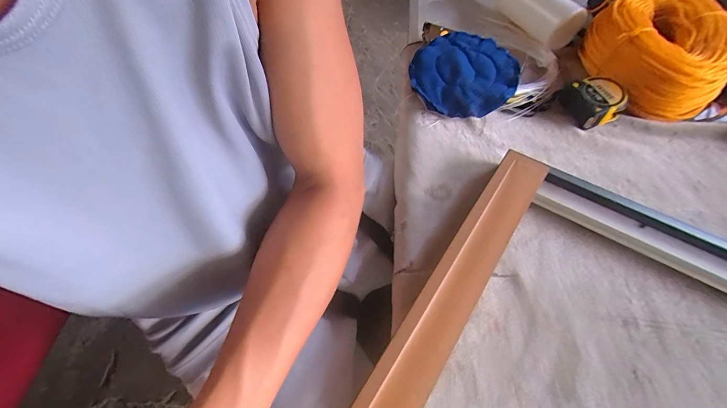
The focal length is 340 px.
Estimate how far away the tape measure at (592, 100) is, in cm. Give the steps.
Edges: (557, 100), (628, 100)
Physical span ~ 9.8 cm
Apparent span = 628 - 557 = 71 px
Distance from the camera = focal length * physical span / apparent span = 340 * 9.8 / 71 = 46.9 cm
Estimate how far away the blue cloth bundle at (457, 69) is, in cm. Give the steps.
Edges: (408, 73), (520, 73)
Physical span ~ 16.7 cm
Apparent span = 520 - 408 = 112 px
Distance from the camera = focal length * physical span / apparent span = 340 * 16.7 / 112 = 50.7 cm
